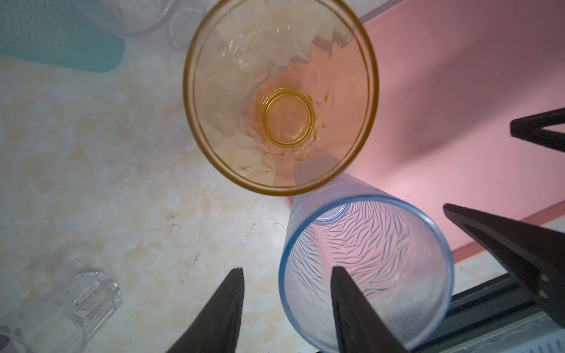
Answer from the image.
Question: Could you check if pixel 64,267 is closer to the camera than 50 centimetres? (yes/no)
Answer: yes

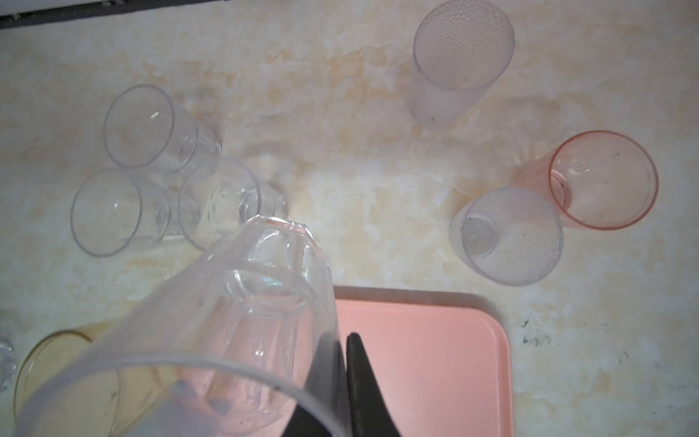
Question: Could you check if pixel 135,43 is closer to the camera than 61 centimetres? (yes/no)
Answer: yes

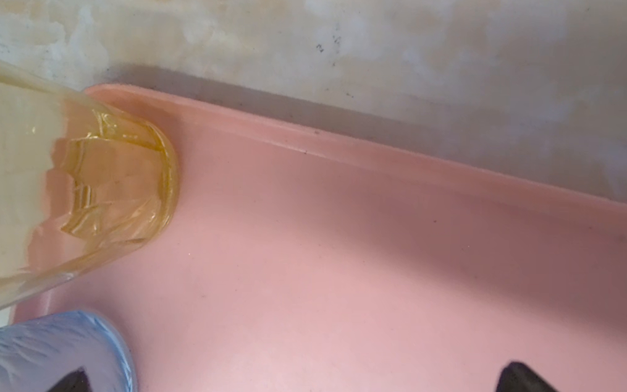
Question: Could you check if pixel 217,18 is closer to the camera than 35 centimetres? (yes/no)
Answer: yes

